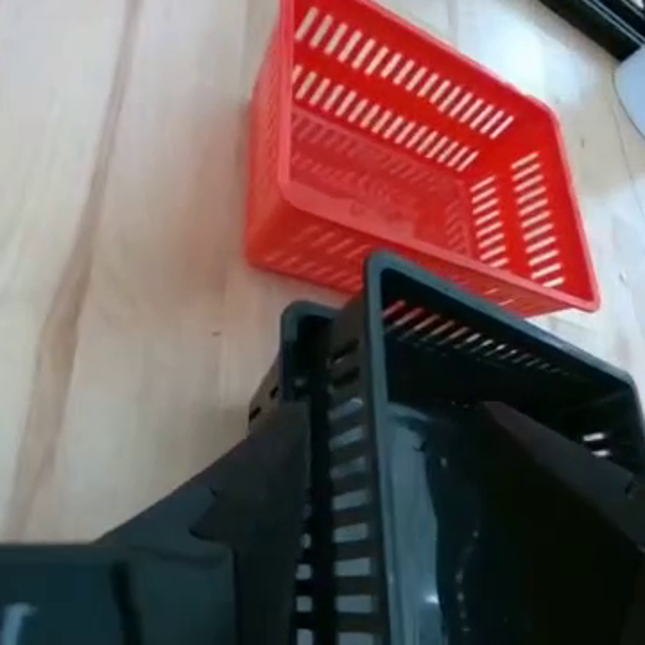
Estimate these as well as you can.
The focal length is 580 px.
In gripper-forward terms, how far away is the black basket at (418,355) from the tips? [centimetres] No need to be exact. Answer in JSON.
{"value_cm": 7}

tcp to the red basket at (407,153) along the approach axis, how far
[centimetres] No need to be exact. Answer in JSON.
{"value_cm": 21}

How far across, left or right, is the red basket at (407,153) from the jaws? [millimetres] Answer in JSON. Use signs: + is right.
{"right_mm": 25}

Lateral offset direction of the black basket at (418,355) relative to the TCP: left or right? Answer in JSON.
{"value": "right"}

